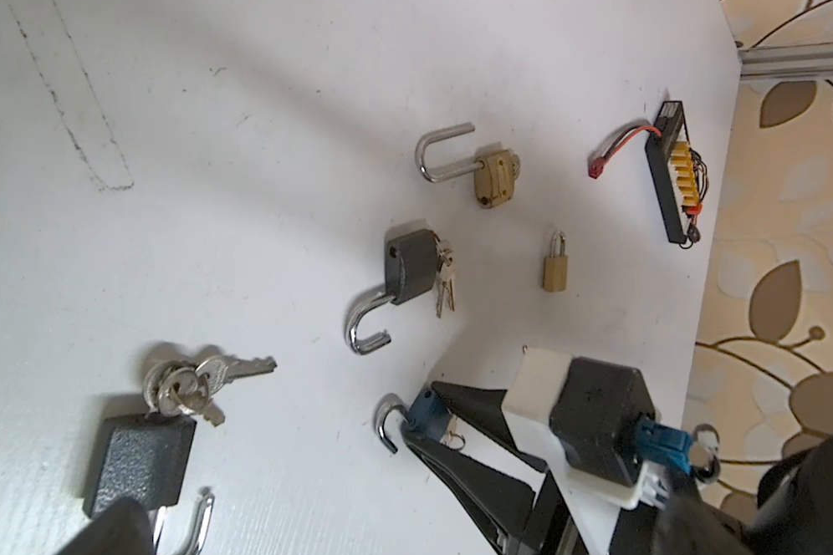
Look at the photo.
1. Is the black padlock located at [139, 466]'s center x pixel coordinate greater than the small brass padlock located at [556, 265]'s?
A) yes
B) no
B
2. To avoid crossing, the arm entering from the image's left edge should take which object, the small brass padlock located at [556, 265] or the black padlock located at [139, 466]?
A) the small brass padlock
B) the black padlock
B
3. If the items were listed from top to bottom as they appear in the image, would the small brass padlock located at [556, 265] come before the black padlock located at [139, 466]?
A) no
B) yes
B
